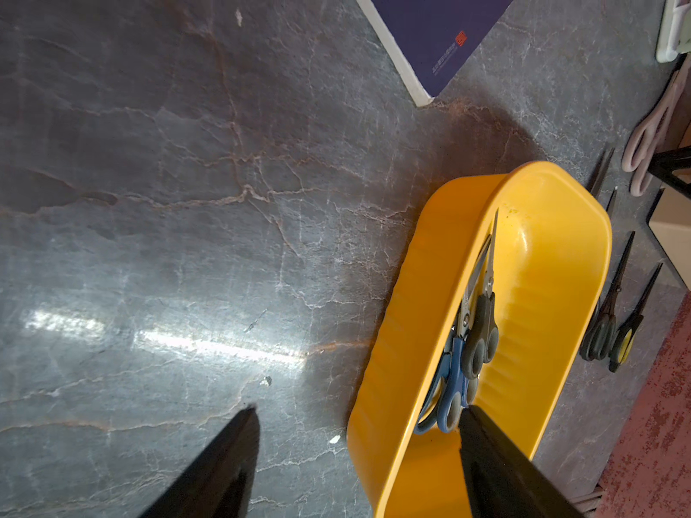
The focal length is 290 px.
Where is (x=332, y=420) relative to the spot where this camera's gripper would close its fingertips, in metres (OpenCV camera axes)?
(-0.014, 0.062, 0.121)

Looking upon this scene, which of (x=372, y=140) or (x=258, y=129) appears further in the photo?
(x=372, y=140)

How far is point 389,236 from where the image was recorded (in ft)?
0.654

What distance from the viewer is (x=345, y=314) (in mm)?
199

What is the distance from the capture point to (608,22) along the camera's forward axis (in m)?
0.248

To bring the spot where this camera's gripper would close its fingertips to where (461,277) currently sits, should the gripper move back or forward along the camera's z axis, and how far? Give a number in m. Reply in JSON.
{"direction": "forward", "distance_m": 0.050}

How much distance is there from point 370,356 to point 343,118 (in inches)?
5.90

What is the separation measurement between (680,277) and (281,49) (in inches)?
30.06

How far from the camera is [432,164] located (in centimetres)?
20.1

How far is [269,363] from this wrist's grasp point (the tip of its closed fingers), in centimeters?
10.1

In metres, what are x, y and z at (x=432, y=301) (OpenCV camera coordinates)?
(0.049, 0.022, 0.161)

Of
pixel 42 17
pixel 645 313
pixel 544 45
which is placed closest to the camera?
pixel 42 17

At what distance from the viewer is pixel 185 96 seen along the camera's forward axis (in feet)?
0.434

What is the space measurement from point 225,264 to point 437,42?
0.548 ft

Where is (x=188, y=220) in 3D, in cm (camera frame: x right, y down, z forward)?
(-7.6, -1.7, 14.5)

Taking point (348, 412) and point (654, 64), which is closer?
point (348, 412)

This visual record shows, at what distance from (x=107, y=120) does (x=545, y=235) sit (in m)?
0.299

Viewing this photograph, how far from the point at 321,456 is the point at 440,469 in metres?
0.113

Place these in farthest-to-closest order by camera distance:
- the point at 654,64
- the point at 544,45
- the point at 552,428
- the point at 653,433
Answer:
the point at 653,433
the point at 552,428
the point at 654,64
the point at 544,45

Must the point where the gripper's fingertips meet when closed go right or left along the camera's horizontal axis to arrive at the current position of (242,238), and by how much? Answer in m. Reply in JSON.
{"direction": "left", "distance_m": 0.059}

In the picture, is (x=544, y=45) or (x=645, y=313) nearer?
(x=544, y=45)

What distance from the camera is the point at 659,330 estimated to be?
525 mm

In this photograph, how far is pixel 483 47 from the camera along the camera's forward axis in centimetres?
19.6

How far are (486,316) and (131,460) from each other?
25.3 cm

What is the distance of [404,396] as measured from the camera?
163 mm

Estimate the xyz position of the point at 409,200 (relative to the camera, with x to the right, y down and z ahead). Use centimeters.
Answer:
(4.5, -3.8, 19.9)

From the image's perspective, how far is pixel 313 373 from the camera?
0.653ft
